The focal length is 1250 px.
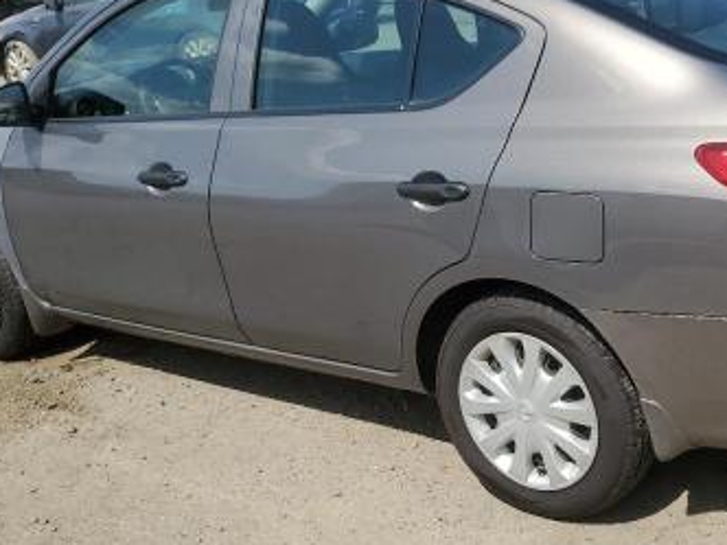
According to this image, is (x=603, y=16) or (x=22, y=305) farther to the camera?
(x=22, y=305)

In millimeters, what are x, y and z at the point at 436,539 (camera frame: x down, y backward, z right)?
(751, -3533, 208)

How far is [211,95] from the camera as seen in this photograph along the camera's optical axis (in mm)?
4115

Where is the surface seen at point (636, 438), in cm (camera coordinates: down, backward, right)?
(44, -325, 72)

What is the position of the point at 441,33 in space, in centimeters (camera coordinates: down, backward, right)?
(-68, -355, 22)

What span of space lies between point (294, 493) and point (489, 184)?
48.8 inches

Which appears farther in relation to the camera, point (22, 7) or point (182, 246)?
point (22, 7)

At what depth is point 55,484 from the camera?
4191mm

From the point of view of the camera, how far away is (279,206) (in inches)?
151

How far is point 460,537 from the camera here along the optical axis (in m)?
3.52

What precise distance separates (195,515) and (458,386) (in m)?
0.92

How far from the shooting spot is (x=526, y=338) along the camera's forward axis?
3.35m

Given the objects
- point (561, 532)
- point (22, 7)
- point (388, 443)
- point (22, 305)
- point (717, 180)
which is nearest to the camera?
point (717, 180)

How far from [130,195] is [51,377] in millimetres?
1167

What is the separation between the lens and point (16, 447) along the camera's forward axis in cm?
453

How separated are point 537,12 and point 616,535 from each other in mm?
1445

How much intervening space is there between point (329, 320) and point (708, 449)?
124cm

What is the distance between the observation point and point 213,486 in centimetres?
403

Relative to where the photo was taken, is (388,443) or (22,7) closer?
(388,443)

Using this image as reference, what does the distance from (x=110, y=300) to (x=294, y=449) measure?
0.92m

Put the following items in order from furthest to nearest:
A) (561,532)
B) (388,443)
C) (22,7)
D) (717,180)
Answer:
(22,7) → (388,443) → (561,532) → (717,180)

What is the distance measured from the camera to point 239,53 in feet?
13.2

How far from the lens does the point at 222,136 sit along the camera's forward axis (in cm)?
403
